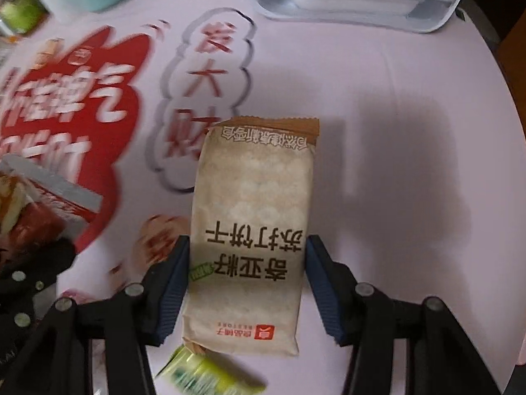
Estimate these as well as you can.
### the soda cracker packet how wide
Around 5.3 cm

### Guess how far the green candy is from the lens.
Around 12.8 cm

